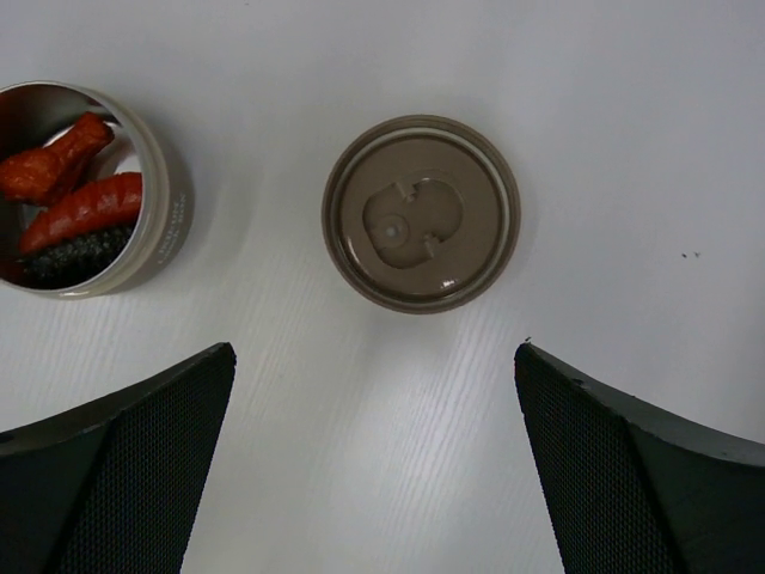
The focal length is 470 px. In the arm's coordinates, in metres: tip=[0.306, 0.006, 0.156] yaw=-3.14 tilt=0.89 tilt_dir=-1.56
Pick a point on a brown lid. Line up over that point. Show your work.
Brown lid: pixel (421, 214)
Spot straight below the gripper: (375, 326)
Error right in the picture ≈ 0.028 m
Error up in the picture ≈ 0.069 m
Picture right, in the arm's axes = (cos(yaw), sin(yaw)) = (cos(-3.14), sin(-3.14)) = (-1.000, -0.002)
Picture up, in the arm's axes = (-sin(yaw), cos(yaw)) = (0.002, -1.000)
Move = error right × picture right + error up × picture up = 0.028 × (-1.000, -0.002) + 0.069 × (0.002, -1.000) = (-0.028, -0.069) m
New position = tip + move = (0.306, 0.006) + (-0.028, -0.069) = (0.278, -0.063) m
Length of the move = √((-0.028)² + (-0.069)²) = 0.074 m
Already lined up (within 0.02 m)? 0.074 ≥ 0.02, so no
